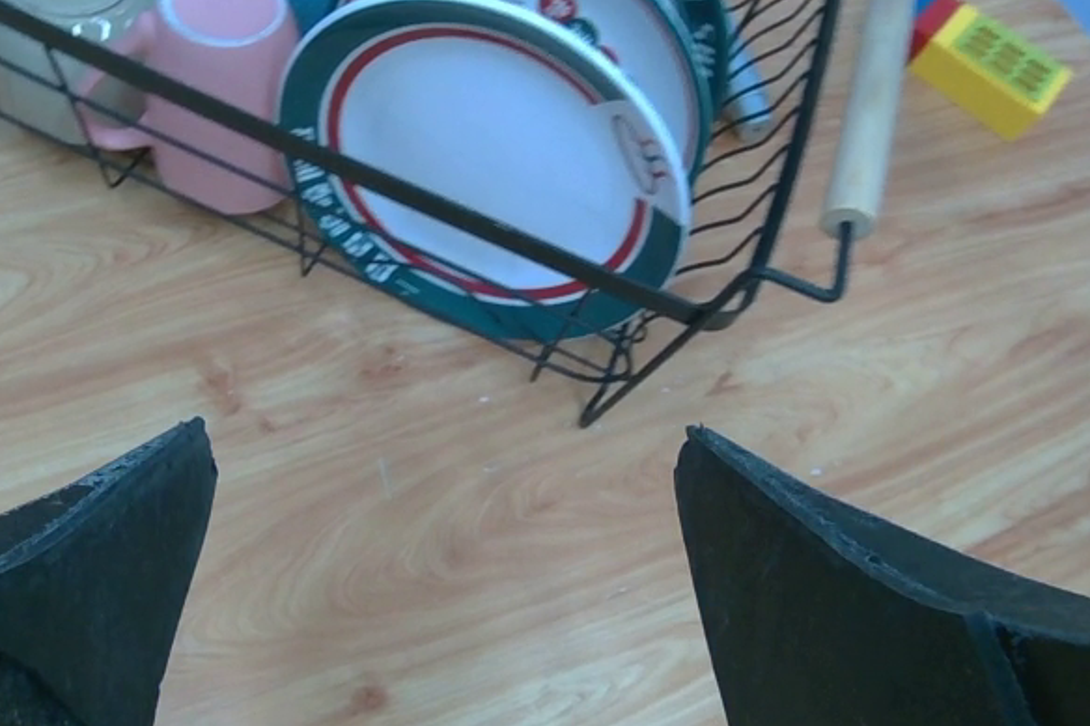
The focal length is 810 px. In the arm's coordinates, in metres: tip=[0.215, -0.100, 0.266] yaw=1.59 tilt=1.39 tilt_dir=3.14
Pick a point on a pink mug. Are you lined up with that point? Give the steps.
Pink mug: at (213, 34)
Going straight down, the gripper lands at: (363, 642)
Gap right in the picture ≈ -0.088 m
Gap up in the picture ≈ 0.233 m
Picture right, in the arm's axes = (cos(yaw), sin(yaw)) = (cos(1.59), sin(1.59)) = (-0.019, 1.000)
Picture up, in the arm's axes = (-sin(yaw), cos(yaw)) = (-1.000, -0.019)
Move = gap right * picture right + gap up * picture up = -0.088 * (-0.019, 1.000) + 0.233 * (-1.000, -0.019) = (-0.231, -0.092) m
New position = tip + move = (0.215, -0.100) + (-0.231, -0.092) = (-0.016, -0.192) m
Length of the move = sqrt((-0.231)^2 + (-0.092)^2) = 0.249 m
Lined up (within 0.02 m)? 0.249 >= 0.02, so no
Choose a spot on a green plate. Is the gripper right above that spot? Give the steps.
Green plate: at (445, 86)
Going straight down, the gripper lands at: (363, 642)
Gap right in the picture ≈ 0.015 m
Gap up in the picture ≈ 0.209 m
Picture right, in the arm's axes = (cos(yaw), sin(yaw)) = (cos(1.59), sin(1.59)) = (-0.019, 1.000)
Picture up, in the arm's axes = (-sin(yaw), cos(yaw)) = (-1.000, -0.019)
Move = gap right * picture right + gap up * picture up = 0.015 * (-0.019, 1.000) + 0.209 * (-1.000, -0.019) = (-0.209, 0.011) m
New position = tip + move = (0.215, -0.100) + (-0.209, 0.011) = (0.006, -0.089) m
Length of the move = sqrt((-0.209)^2 + 0.011^2) = 0.209 m
Lined up (within 0.02 m)? 0.209 >= 0.02, so no
